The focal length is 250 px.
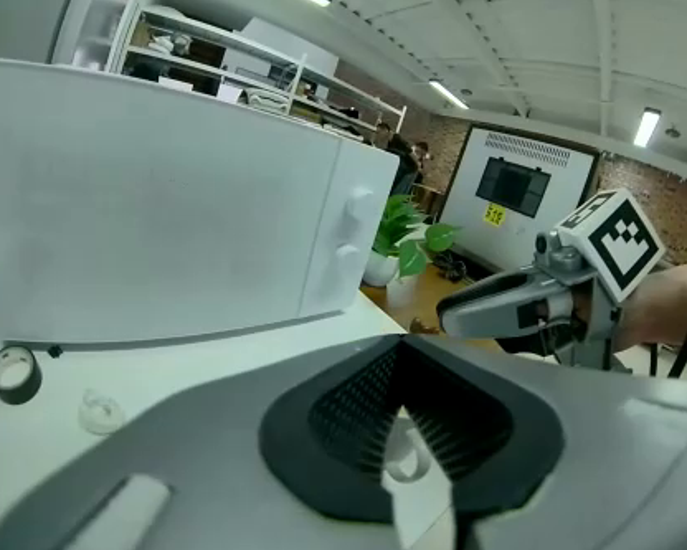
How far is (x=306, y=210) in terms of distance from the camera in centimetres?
26.6

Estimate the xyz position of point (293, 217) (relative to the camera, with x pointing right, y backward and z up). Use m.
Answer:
(-0.054, -0.262, 0.060)

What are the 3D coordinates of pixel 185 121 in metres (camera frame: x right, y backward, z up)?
(-0.130, -0.162, 0.112)

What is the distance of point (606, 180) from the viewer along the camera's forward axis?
8.152 ft

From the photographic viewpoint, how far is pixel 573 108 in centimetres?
231.8

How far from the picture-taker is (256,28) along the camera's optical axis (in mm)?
2666

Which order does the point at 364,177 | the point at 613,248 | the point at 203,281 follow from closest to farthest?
the point at 613,248 → the point at 203,281 → the point at 364,177

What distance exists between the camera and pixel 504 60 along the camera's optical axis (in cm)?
213.0

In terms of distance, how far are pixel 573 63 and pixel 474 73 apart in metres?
1.683

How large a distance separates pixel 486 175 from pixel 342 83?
10.119ft

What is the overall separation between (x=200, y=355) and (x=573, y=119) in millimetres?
5375

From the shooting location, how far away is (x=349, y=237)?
1.048 ft

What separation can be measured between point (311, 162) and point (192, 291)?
6.98 inches

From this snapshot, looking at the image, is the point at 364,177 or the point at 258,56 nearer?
the point at 364,177

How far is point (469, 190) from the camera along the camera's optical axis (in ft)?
2.304

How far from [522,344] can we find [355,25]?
4137mm

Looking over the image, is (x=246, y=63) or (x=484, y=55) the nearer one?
(x=484, y=55)

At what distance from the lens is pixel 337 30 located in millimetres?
2664

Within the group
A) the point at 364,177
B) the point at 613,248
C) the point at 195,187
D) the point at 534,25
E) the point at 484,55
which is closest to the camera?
the point at 613,248

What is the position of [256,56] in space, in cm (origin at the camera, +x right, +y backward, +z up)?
(-126.5, -244.8, 270.1)

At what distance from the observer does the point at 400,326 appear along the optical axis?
0.459 m

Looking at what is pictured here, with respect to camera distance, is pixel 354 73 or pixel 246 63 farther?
pixel 354 73

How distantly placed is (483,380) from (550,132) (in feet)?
16.753
